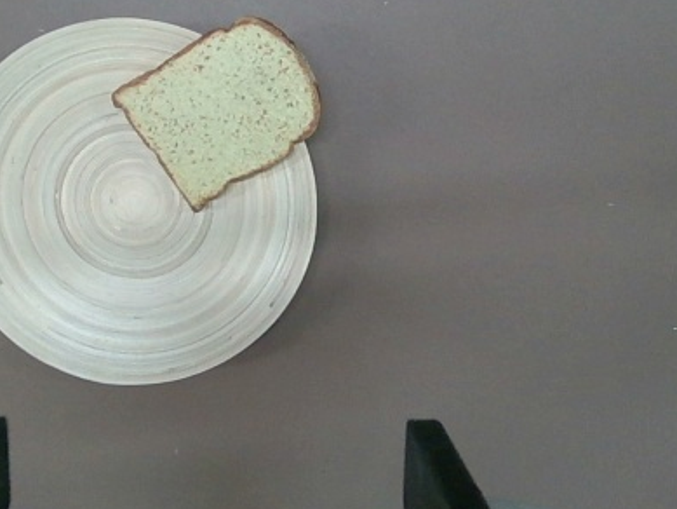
Prompt: Is the bread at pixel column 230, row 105 too wide for the fingers, given they open to 33 cm?
Response: No

Prompt: Which horizontal direction in the frame leads the plate at pixel column 82, row 253 to the bread?
Response: Right

Prompt: To head to the bread, should the plate at pixel column 82, row 253 move down or up in the image?
Response: Up

